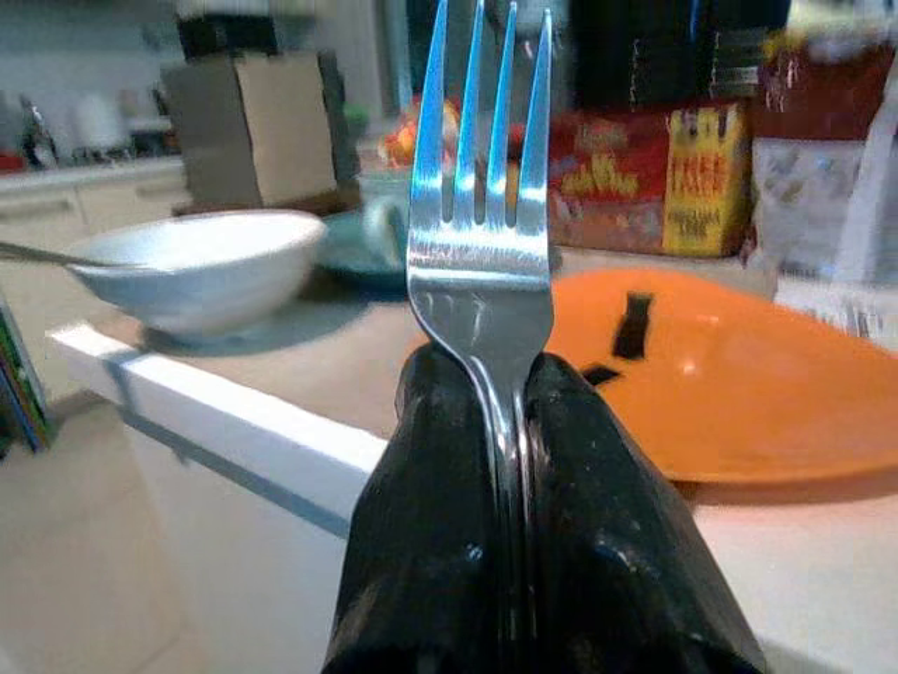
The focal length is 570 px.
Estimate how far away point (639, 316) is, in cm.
34.2
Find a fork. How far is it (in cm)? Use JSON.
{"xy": [479, 274], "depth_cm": 10.9}
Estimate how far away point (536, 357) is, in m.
0.096
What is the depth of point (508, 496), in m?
0.071
